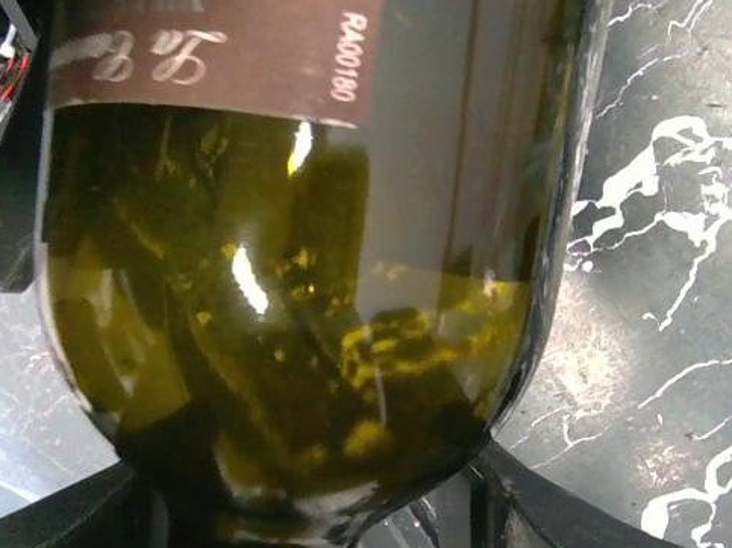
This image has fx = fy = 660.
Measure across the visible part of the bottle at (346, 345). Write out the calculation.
Physical size ≈ 6.7 cm
Edges: (53, 345), (538, 345)
Size in pixels = 538 - 53 = 485 px
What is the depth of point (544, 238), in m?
0.090
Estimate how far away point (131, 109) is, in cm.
7.5
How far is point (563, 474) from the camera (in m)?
0.337
